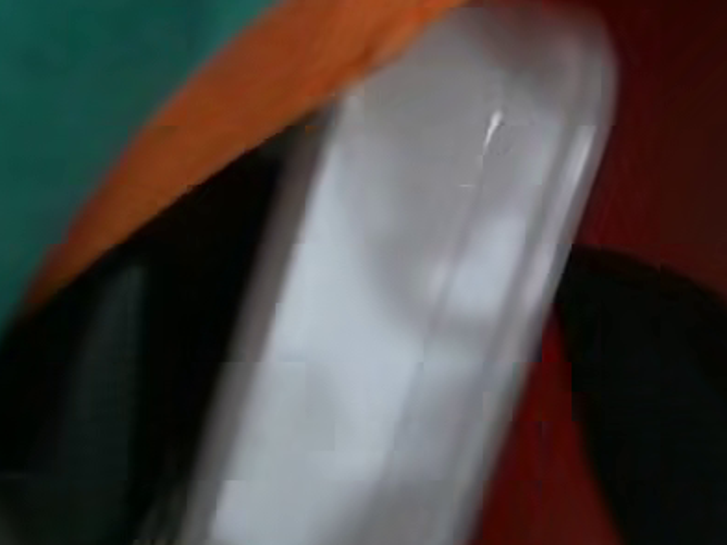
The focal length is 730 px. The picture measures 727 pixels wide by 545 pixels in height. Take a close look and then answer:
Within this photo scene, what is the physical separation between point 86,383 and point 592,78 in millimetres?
59

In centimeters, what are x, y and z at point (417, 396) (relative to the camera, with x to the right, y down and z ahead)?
(0.6, 1.3, 8.1)

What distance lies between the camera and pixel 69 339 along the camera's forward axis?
6.4 centimetres

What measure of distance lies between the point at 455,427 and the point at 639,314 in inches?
0.93

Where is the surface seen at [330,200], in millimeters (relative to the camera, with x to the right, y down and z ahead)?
(-3, -7, 74)

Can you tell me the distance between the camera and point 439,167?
75mm

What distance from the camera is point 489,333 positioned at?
3.17 inches

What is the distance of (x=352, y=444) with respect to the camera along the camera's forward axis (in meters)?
0.081

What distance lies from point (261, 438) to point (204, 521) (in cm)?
1.2

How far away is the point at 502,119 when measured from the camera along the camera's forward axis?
74 millimetres

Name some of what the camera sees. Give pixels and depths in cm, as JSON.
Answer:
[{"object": "white box", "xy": [400, 363], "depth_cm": 8.0}]

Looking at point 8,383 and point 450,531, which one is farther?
point 450,531

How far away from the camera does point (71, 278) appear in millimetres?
67

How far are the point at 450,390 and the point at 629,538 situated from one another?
0.024m

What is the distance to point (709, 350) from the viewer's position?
75 mm

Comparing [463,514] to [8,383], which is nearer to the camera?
[8,383]

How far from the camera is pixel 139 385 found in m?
0.075
